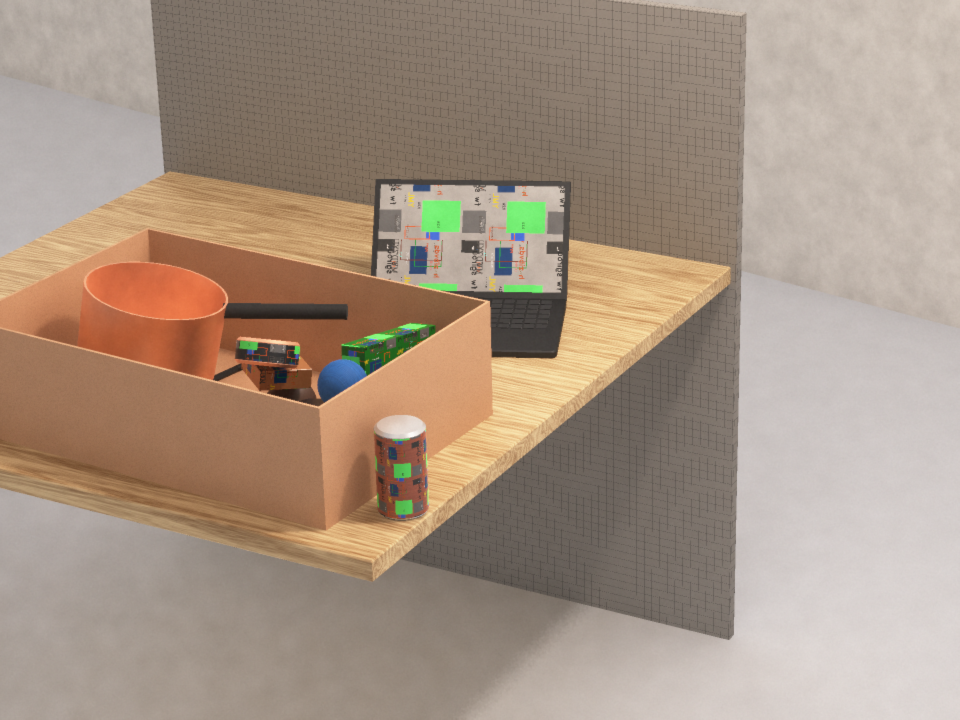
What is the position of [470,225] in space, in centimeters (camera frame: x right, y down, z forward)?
(-1.5, -20.9, 376.2)

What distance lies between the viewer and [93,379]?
3.195 meters

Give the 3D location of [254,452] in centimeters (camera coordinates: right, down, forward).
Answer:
(-28.7, 11.8, 308.4)

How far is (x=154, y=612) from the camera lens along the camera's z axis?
4267 mm

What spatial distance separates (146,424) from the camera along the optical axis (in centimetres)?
317.2

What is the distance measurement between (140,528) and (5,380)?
130.7 centimetres

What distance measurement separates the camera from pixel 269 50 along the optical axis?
415.3 centimetres

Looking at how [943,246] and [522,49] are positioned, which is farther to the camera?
[943,246]

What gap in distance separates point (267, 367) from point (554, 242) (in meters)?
0.654

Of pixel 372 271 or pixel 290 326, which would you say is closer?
pixel 290 326

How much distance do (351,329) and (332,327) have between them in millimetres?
34

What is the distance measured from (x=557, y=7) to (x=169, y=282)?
32.37 inches

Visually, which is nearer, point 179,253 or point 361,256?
point 179,253

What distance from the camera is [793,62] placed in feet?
17.743

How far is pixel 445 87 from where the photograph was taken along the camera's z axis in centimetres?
400.5

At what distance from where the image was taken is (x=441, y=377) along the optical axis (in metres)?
3.234

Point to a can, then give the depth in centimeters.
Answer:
(267, 352), 319.1 centimeters

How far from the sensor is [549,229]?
3748mm
